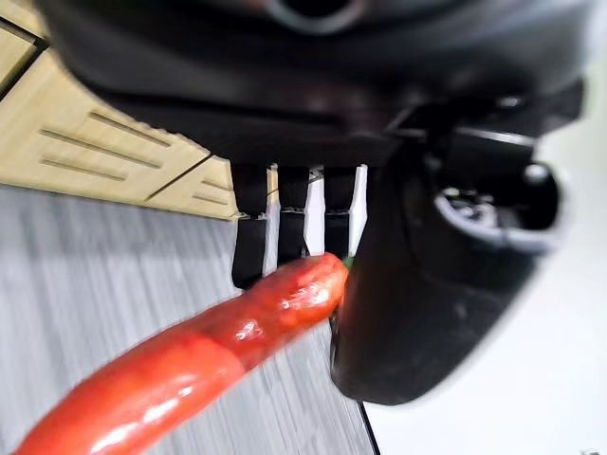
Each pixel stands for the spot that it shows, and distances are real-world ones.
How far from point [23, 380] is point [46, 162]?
0.463 meters
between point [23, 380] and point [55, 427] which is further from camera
point [23, 380]
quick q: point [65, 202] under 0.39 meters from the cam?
nope
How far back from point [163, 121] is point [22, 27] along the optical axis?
0.322 meters
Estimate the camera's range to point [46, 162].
0.630 meters
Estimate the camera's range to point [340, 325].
0.075 meters
